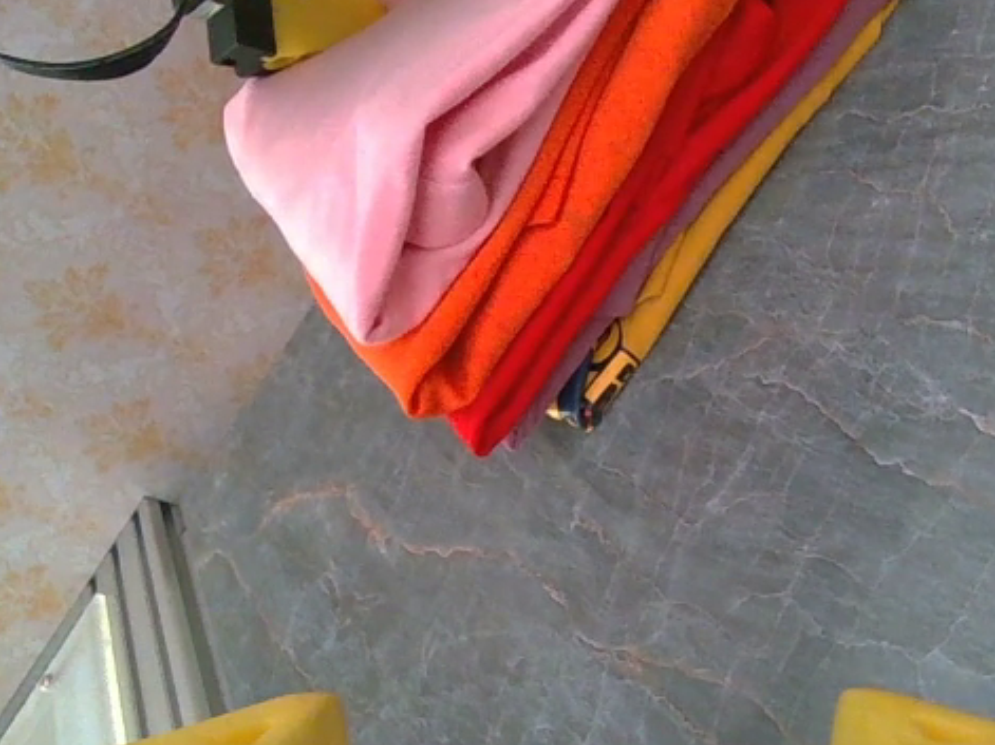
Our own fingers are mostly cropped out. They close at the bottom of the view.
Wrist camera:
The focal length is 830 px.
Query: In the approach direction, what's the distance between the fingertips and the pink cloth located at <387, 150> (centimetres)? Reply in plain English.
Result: Looking down the gripper's axis, the fingertips are behind the pink cloth located at <387, 150> by 17.9 cm.
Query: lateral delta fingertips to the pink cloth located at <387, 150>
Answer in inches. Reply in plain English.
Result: Compared with the fingertips, the pink cloth located at <387, 150> sits off to the side by 2.3 in left.
